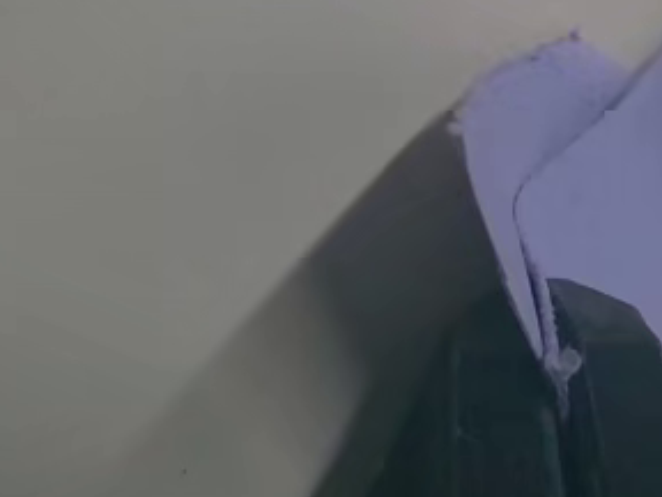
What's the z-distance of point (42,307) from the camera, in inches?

Maybe 2.9in.

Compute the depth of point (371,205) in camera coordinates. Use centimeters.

Somewhere near 9.4cm.

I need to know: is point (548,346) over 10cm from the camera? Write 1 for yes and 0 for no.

0

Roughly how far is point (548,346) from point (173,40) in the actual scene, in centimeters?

I'd say 4.4cm.

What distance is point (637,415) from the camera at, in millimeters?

Point (637,415) sits about 67mm away.

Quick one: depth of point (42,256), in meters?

Roughly 0.074m from the viewpoint.

